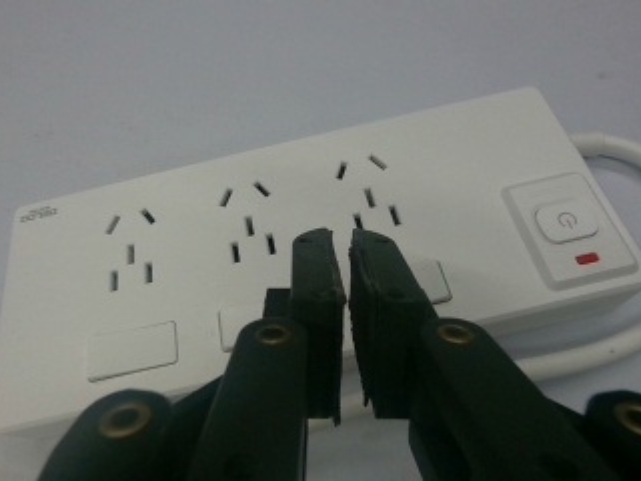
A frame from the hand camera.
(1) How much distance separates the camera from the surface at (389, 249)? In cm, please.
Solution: 9.2
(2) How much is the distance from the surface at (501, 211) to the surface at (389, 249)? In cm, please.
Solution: 7.5
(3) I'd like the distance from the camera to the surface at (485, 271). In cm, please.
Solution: 14.0
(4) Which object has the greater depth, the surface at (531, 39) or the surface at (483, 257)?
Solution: surface at (531, 39)
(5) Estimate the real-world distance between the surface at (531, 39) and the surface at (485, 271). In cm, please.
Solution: 14.4
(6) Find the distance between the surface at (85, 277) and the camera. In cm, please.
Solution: 15.2
